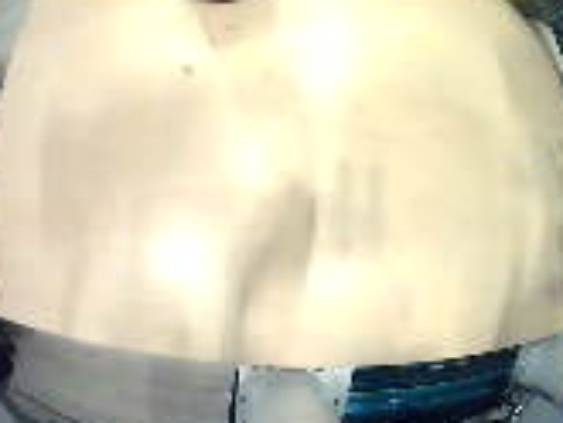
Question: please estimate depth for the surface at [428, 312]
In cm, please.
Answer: 24.3 cm.

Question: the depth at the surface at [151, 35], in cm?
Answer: 23.2 cm.

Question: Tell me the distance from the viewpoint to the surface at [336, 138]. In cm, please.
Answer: 24.2 cm.

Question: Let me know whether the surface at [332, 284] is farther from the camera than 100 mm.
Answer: Yes.

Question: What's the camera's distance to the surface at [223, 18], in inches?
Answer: 9.4 in.

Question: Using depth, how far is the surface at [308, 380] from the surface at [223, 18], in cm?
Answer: 40.9 cm.

